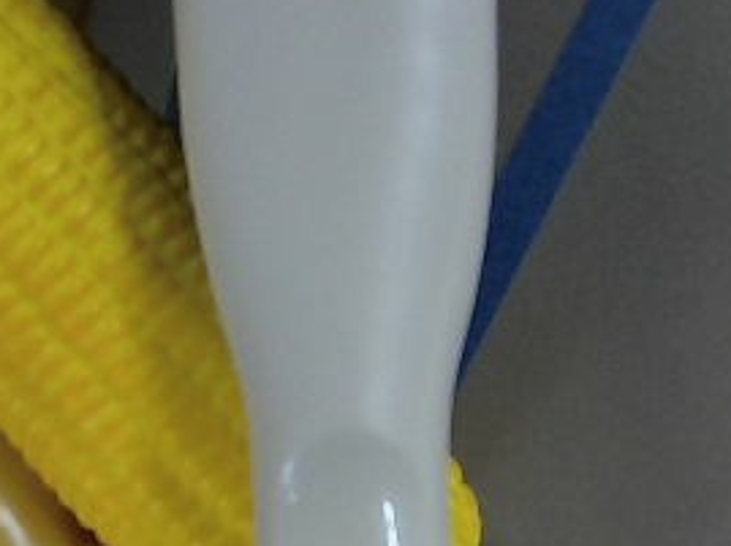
The camera sees the spot at pixel x=618, y=158 at a depth of 219 millimetres.
The nearer to the camera, of the spot at pixel x=379, y=373 and the spot at pixel x=501, y=61, is the spot at pixel x=379, y=373.
In camera coordinates, the spot at pixel x=93, y=381 has a depth of 168 millimetres.
The spot at pixel x=63, y=251 appears at a camera distance of 166 millimetres.
The picture puts the spot at pixel x=39, y=259 at a depth of 166 millimetres.
The spot at pixel x=129, y=471 appears at a camera distance of 171 millimetres.
